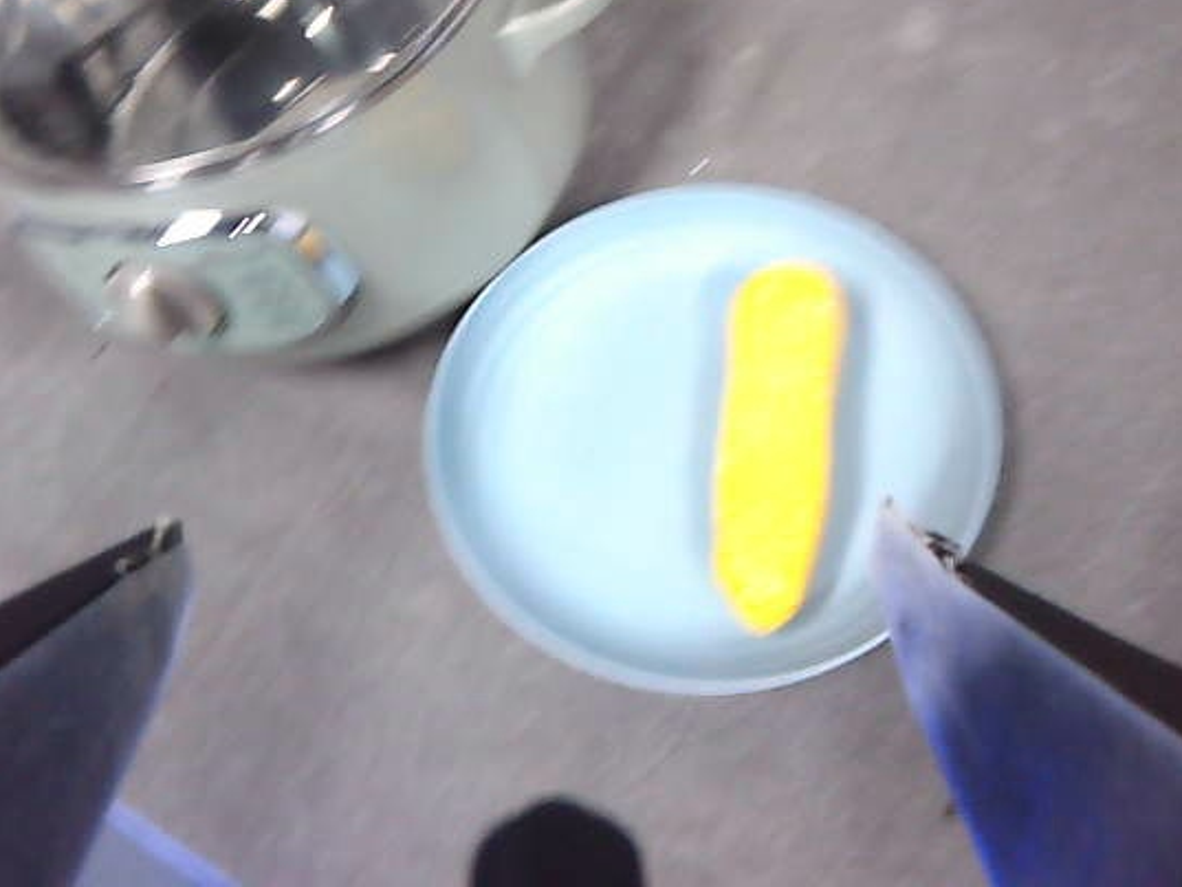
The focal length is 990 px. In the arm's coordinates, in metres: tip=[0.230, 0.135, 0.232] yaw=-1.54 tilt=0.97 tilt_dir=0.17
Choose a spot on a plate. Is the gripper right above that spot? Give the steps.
Plate: pixel (571, 428)
Going straight down, the gripper lands at: (663, 818)
Gap right in the picture ≈ -0.027 m
Gap up in the picture ≈ 0.137 m
Picture right, in the arm's axes = (cos(yaw), sin(yaw)) = (cos(-1.54), sin(-1.54)) = (0.031, -1.000)
Picture up, in the arm's axes = (-sin(yaw), cos(yaw)) = (1.000, 0.031)
Move = gap right * picture right + gap up * picture up = -0.027 * (0.031, -1.000) + 0.137 * (1.000, 0.031) = (0.136, 0.031) m
New position = tip + move = (0.230, 0.135) + (0.136, 0.031) = (0.366, 0.166) m
Length of the move = sqrt(0.136^2 + 0.031^2) = 0.139 m
Lined up (within 0.02 m)? 0.139 >= 0.02, so no
